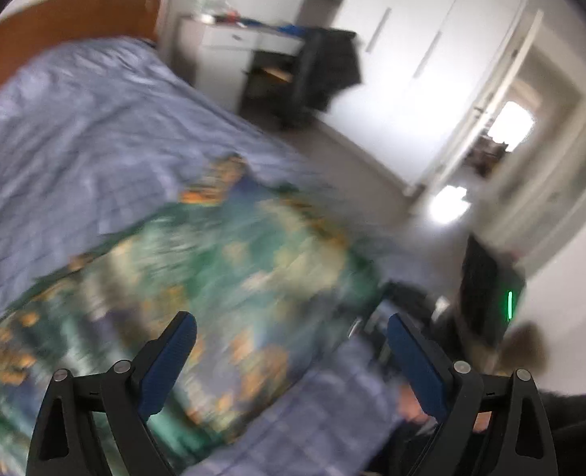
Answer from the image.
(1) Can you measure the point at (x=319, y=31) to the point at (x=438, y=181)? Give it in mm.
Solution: roughly 1394 mm
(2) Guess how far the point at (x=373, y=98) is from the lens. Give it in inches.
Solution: roughly 68 in
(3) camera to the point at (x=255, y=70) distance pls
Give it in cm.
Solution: roughly 175 cm
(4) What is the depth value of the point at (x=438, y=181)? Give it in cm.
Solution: roughly 163 cm
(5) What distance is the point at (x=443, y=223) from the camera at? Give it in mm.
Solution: roughly 1818 mm
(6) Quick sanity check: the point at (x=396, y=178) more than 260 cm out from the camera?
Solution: nope
